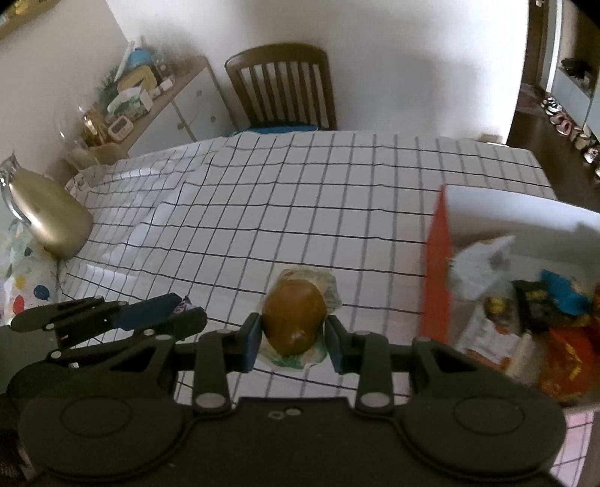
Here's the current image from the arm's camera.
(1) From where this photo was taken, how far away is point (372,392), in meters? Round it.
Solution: The depth is 0.06 meters.
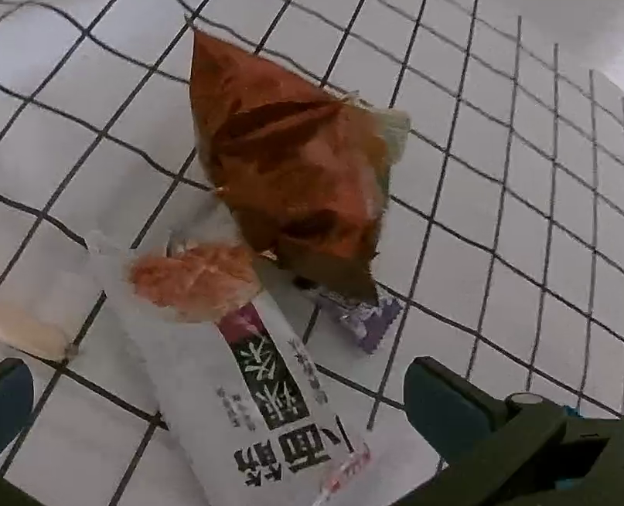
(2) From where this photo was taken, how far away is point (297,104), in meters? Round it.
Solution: The depth is 0.19 meters.
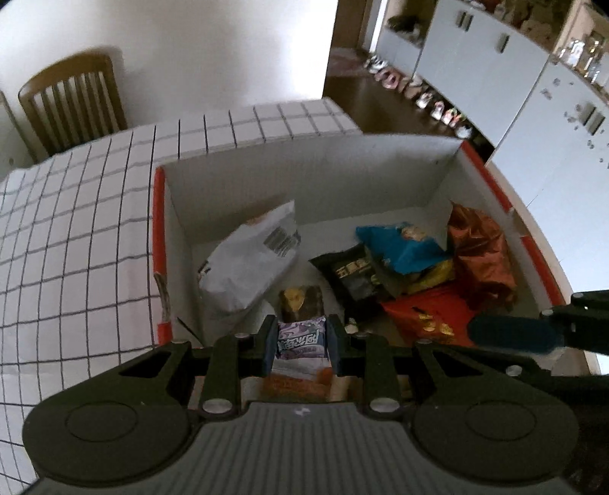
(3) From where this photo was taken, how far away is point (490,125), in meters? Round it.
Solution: The depth is 1.43 meters.
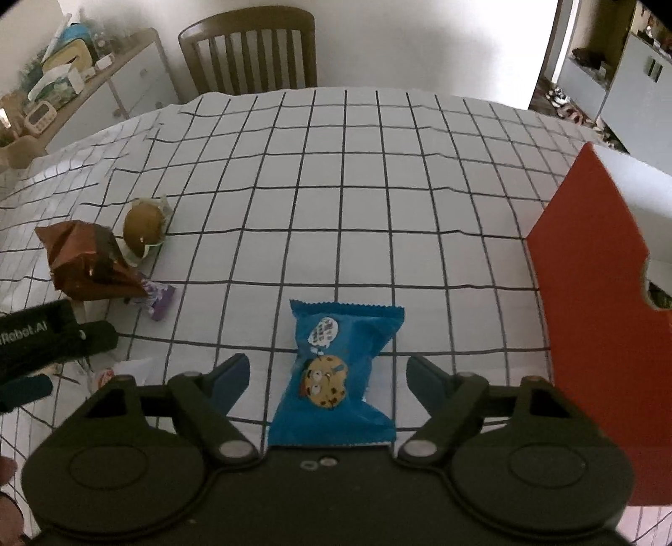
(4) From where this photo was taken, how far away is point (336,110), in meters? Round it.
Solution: The depth is 0.32 meters.
